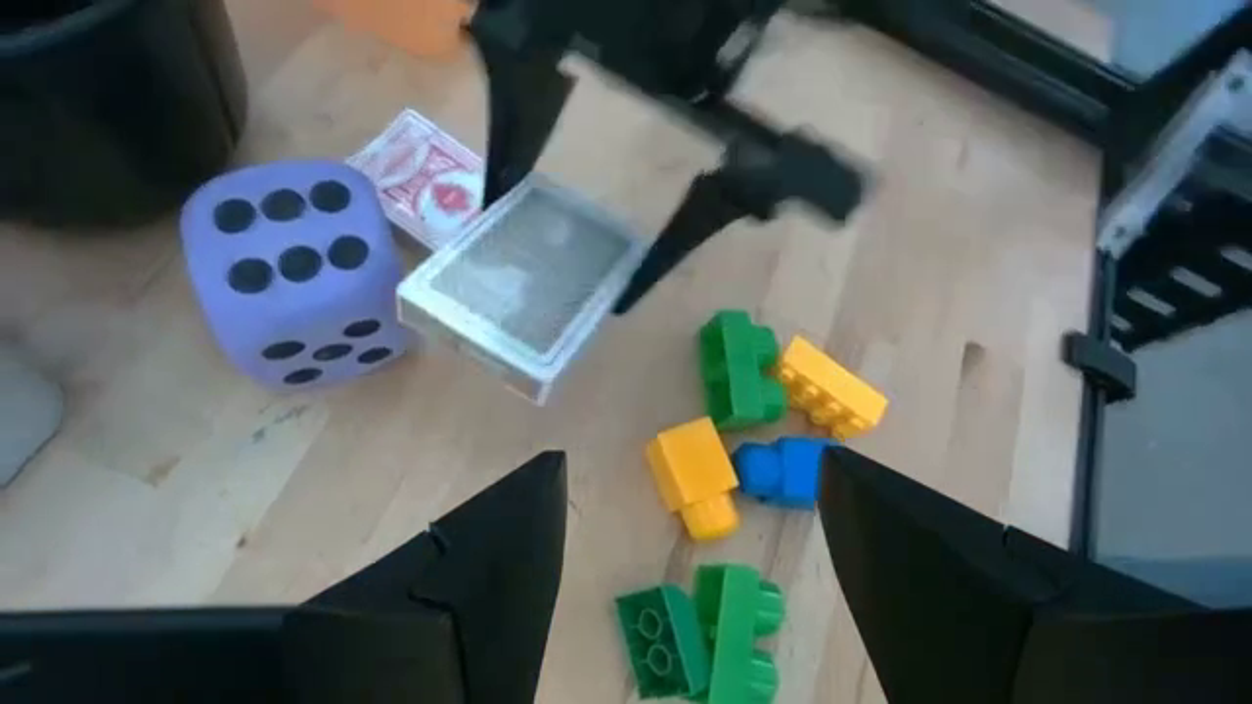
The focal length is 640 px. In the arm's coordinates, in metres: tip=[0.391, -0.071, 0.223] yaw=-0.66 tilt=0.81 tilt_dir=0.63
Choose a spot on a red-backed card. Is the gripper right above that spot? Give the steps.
Red-backed card: pixel (423, 167)
Going straight down, the gripper lands at: (523, 578)
Offset right in the picture ≈ -0.074 m
Offset up in the picture ≈ 0.218 m
Picture right, in the arm's axes = (cos(yaw), sin(yaw)) = (cos(-0.66), sin(-0.66)) = (0.790, -0.613)
Picture up, in the arm's axes = (-sin(yaw), cos(yaw)) = (0.613, 0.790)
Move = offset right × picture right + offset up × picture up = -0.074 × (0.790, -0.613) + 0.218 × (0.613, 0.790) = (0.075, 0.218) m
Goal = tip + move = (0.391, -0.071) + (0.075, 0.218) = (0.466, 0.147) m
Length of the move = √(0.075² + 0.218²) = 0.231 m
Lined up (within 0.02 m)? 0.231 ≥ 0.02, so no
